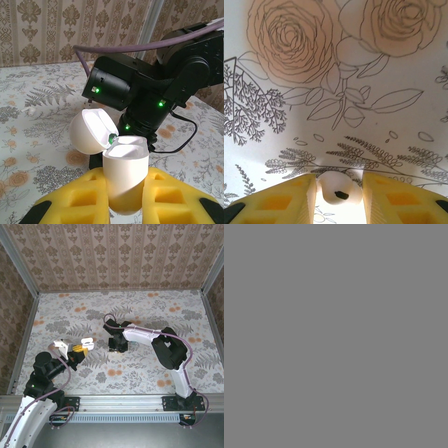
Which lies at the greater depth: the spot at pixel (x=77, y=43) or the white charging case @ (x=124, y=173)?
Answer:
the spot at pixel (x=77, y=43)
How far away from the viewer does the spot at pixel (x=66, y=37) sit? A rough figure will do.
Answer:
around 69 cm
Give me the direct distance from the white charging case @ (x=124, y=173) to the spot at pixel (x=77, y=43). A rough figure will do.
Answer:
around 73 cm
What's the distance to the spot at pixel (x=2, y=199) from the camera position? A rough figure will do.
Answer:
around 28 cm
In terms of distance from the camera, does the spot at pixel (x=45, y=130) exceed the spot at pixel (x=58, y=215)?
Answer:
yes
2.6 cm: is the spot at pixel (x=151, y=195) farther than that from the camera?
Answer:
yes
So how far is the spot at pixel (x=58, y=215) from the spot at pixel (x=2, y=199)? A rough figure will do.
Answer:
around 29 cm
depth of the spot at pixel (x=113, y=192)
A rough figure will do.
Answer:
around 8 cm
